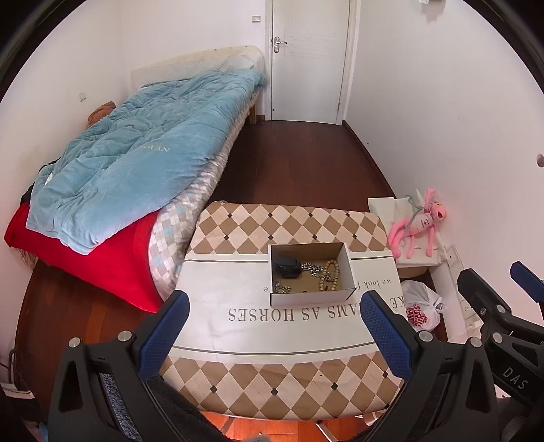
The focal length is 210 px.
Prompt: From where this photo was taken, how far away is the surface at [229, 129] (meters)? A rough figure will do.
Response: 0.89 m.

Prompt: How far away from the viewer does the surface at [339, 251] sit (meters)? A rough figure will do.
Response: 0.49 m.

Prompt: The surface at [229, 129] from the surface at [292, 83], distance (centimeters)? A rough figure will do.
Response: 158 cm.

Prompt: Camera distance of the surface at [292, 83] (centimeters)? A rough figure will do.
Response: 189 cm.

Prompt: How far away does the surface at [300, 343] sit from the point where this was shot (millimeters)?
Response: 388 mm.

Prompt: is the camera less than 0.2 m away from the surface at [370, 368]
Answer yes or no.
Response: No.

